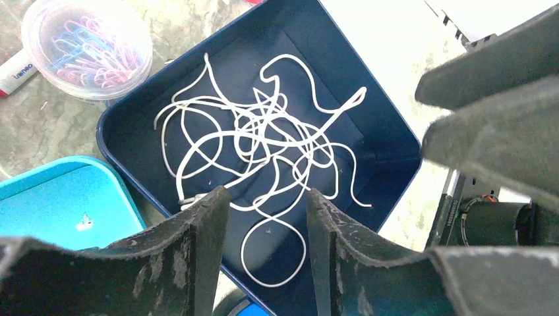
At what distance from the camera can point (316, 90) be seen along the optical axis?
272 mm

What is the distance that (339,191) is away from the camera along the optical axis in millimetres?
272

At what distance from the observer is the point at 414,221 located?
31.5 cm

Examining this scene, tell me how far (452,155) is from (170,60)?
0.207m

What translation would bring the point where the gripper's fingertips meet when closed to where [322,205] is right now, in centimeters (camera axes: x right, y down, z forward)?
(2.4, 0.1, -3.4)

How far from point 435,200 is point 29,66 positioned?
1.279 ft

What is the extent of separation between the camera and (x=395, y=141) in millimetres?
264

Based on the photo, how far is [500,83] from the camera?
113 mm

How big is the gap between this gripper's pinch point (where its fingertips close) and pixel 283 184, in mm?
99

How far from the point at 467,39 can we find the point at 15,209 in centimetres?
56.4

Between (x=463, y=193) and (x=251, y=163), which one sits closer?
(x=251, y=163)

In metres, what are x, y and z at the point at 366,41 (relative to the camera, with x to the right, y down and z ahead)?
(0.096, -0.130, 0.311)

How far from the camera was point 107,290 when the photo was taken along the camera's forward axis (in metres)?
0.049

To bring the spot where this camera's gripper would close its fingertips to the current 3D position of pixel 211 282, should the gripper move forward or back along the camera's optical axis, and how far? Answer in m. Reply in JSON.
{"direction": "back", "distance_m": 0.036}

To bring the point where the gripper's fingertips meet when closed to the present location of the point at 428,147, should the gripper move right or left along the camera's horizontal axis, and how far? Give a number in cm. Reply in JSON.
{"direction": "right", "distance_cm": 4.9}

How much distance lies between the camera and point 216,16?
239mm

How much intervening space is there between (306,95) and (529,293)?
0.248m

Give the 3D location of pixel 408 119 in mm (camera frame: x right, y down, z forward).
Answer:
(150, -47, 328)

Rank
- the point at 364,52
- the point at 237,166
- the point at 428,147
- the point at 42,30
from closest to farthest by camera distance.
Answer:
1. the point at 428,147
2. the point at 42,30
3. the point at 237,166
4. the point at 364,52

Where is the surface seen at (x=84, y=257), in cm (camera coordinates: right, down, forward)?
(-2.7, 1.4, 4.0)

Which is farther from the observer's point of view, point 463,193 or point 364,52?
point 463,193

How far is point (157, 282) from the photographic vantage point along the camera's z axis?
6.2 cm

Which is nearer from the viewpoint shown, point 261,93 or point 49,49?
point 49,49

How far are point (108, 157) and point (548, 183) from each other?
0.564 ft

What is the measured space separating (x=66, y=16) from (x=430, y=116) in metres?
0.358

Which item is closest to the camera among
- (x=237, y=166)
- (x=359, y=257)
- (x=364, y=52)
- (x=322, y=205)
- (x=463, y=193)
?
(x=359, y=257)

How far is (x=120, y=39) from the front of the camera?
6.62 inches
